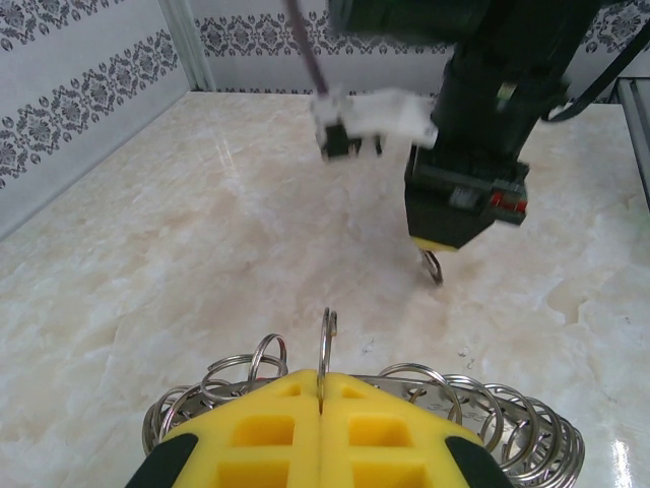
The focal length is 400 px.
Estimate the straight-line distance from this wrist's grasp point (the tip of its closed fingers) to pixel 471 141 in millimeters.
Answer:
183

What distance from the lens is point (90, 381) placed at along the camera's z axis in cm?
33.5

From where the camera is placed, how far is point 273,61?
748 millimetres

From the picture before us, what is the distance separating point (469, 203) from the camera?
0.233 m

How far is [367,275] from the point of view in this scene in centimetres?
37.5

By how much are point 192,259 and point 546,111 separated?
13.60 inches

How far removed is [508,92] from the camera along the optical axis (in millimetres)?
199

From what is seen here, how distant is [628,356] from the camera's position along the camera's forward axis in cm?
28.3

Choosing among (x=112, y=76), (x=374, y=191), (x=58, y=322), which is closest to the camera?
(x=58, y=322)

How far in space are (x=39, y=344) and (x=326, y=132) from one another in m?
0.338

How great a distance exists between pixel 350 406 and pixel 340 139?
19.8 centimetres

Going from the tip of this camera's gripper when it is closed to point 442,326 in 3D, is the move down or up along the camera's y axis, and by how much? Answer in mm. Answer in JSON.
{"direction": "down", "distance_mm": 30}

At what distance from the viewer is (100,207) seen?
0.525 metres

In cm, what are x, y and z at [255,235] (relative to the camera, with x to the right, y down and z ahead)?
(-6.9, -1.3, 43.8)

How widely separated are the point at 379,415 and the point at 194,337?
31.0cm

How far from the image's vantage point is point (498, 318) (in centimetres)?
32.2

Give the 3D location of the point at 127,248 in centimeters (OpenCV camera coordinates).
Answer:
(-21.8, 0.1, 45.5)

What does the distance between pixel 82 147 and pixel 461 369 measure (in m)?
0.633

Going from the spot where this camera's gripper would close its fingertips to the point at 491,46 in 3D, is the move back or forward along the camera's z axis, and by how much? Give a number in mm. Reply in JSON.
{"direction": "forward", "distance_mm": 94}

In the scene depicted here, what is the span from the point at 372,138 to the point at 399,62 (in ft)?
1.607

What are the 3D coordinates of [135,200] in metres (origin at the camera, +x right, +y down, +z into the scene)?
(-0.241, -0.061, 0.525)

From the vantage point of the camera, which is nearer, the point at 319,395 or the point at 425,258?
the point at 319,395

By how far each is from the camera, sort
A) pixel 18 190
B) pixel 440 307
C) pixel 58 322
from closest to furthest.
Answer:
pixel 440 307, pixel 58 322, pixel 18 190

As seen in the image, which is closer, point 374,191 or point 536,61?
point 536,61

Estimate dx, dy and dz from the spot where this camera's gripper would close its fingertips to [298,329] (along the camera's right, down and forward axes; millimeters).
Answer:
(-18, 36, 249)

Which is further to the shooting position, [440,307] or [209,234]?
[209,234]

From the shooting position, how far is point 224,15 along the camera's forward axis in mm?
723
